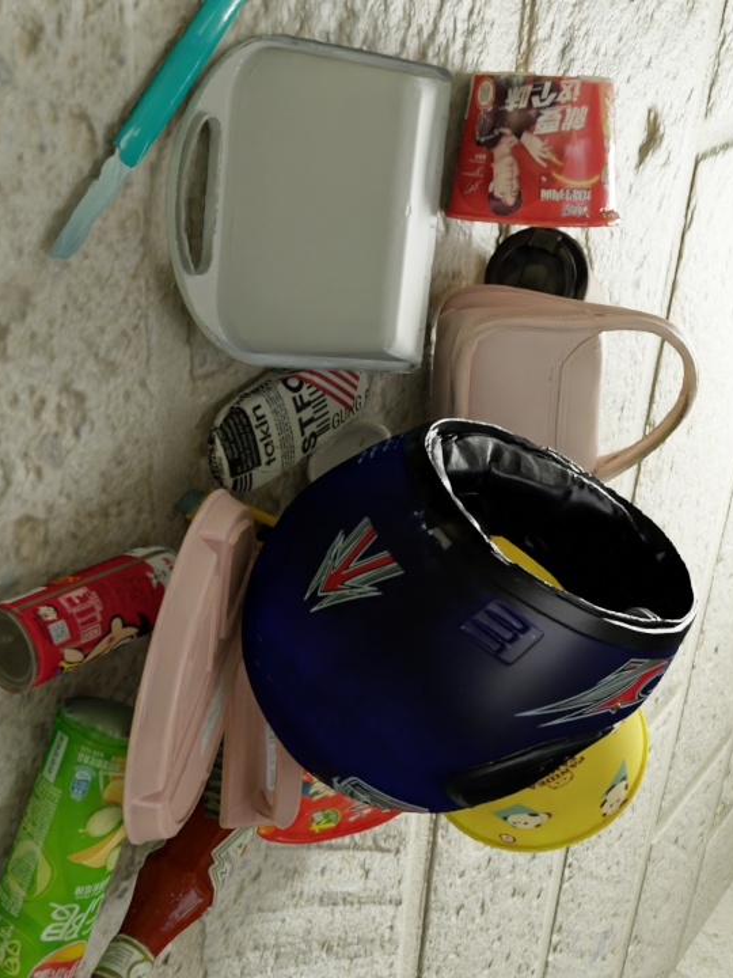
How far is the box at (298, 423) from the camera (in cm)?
87.6
